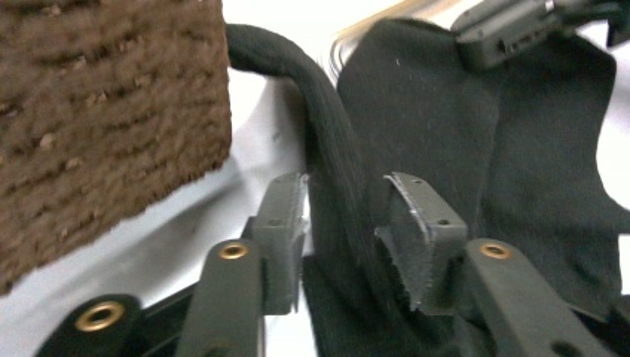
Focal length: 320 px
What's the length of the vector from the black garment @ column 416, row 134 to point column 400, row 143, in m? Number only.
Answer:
0.011
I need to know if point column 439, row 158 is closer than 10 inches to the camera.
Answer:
Yes
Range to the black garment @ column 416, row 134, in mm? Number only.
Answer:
150
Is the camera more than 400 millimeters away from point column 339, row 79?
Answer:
No
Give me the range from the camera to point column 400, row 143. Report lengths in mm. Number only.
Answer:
145
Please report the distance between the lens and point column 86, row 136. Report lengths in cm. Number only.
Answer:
7.8
